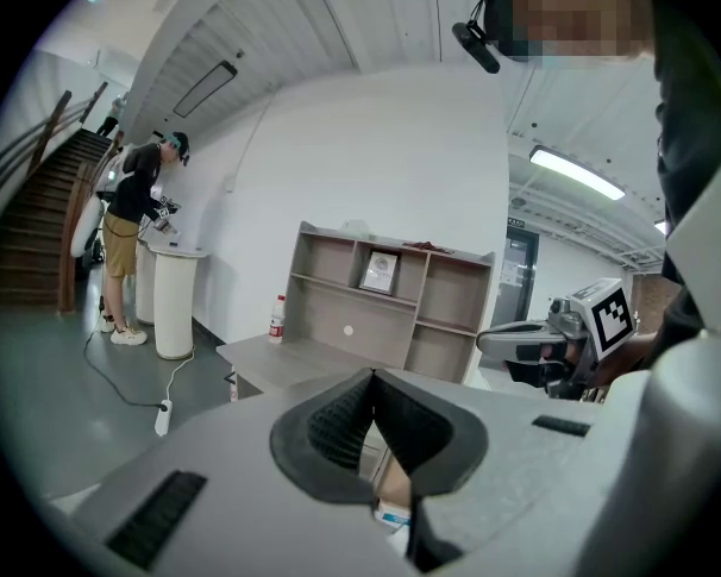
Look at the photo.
Query: how far away is the red-capped bottle at <275, 319> from the camera in this shot
Roughly is fine.
Result: About 77 cm.
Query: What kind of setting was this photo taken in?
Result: An indoor room with white walls
Query: Give me the range from the camera to the spot at pixel <226, 167>. Roughly is fine.
Result: 123 cm or so.
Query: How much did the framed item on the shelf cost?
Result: The photo doesn't show what it cost.
Query: I want the one farther from the camera, the spot at pixel <240, 219> or the spot at pixel <439, 389>.
Result: It would be the spot at pixel <240, 219>.
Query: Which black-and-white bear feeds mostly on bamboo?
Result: The giant panda
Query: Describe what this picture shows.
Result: A fisheye view past dark gripper jaws shows a desk with shelves, a bottle and a framed item on it, while a person in shorts stands at a white table near a staircase.
Query: What is the distance between the camera and the spot at pixel <427, 334>? Roughly is fine.
Result: I'd estimate 77 cm.
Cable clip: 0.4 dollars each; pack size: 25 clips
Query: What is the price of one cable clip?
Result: 0.4 dollars
